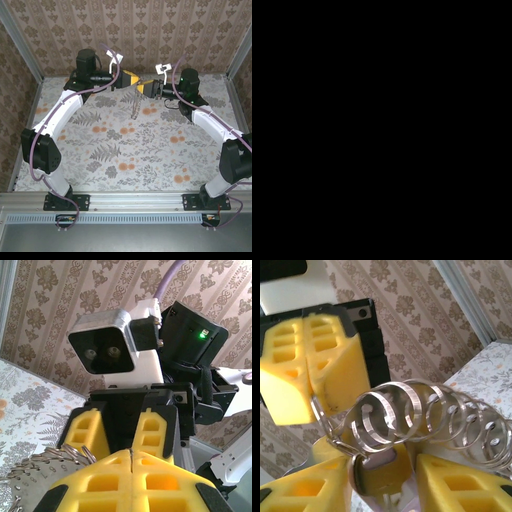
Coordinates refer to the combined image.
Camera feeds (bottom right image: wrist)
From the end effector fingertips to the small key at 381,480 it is 8 millimeters.
